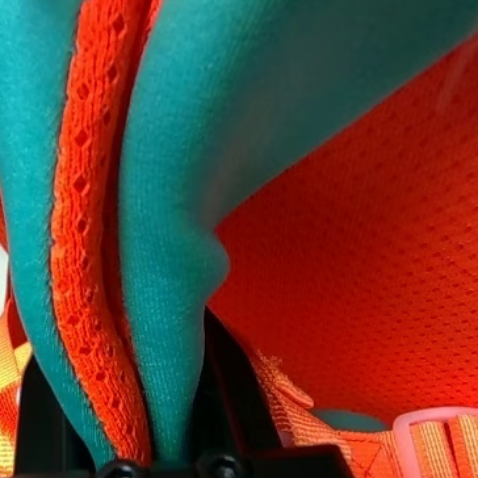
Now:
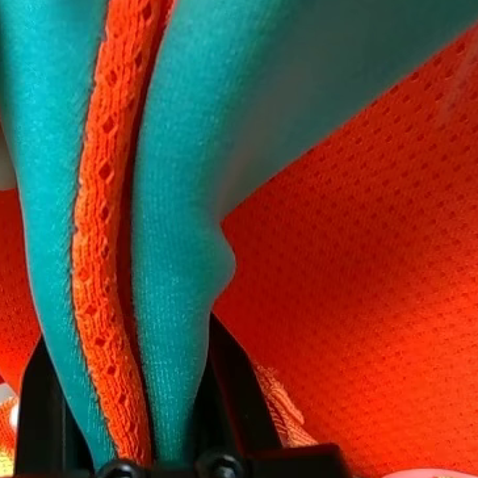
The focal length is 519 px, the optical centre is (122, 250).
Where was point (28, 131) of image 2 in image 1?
moved
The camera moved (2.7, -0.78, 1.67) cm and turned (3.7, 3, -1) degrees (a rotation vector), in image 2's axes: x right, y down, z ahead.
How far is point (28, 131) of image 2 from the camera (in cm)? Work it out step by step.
Same point in image 1: it moved, so can't triangulate
Estimated depth ≈ 6.6 cm
